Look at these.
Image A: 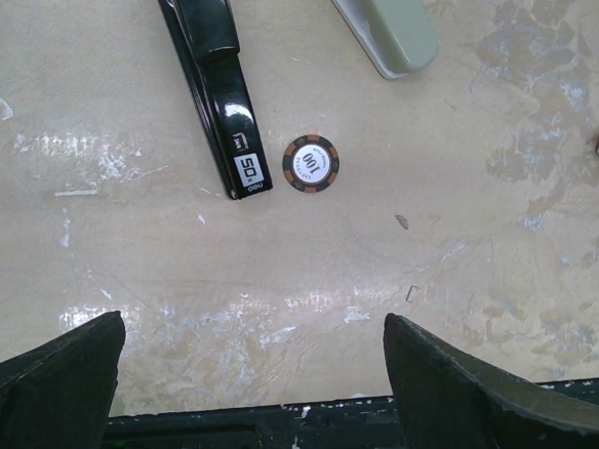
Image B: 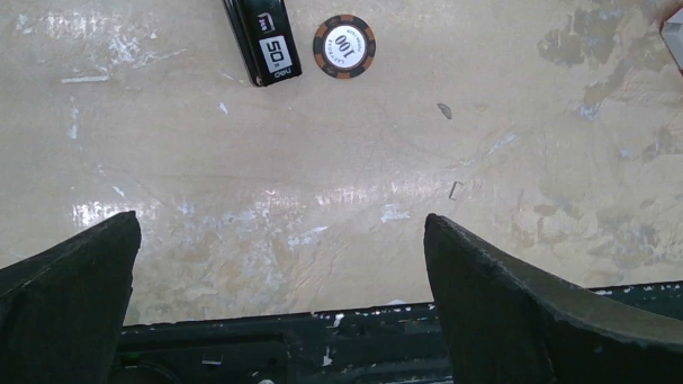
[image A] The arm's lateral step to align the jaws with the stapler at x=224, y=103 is 2 cm to the left.
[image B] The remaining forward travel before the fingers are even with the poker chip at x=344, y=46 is 17 cm.
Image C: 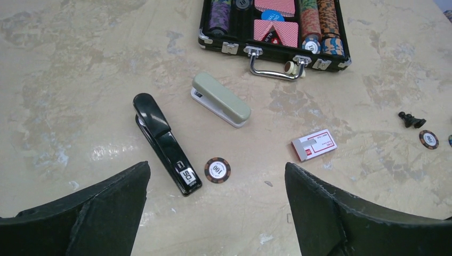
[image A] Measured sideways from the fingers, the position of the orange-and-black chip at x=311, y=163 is 3 cm to the right.
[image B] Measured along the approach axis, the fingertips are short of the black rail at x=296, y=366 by 3 cm.
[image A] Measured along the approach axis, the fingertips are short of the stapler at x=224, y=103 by 14 cm.
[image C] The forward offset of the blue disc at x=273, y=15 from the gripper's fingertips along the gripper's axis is 41 cm.
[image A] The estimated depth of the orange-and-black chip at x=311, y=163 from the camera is 31 cm.
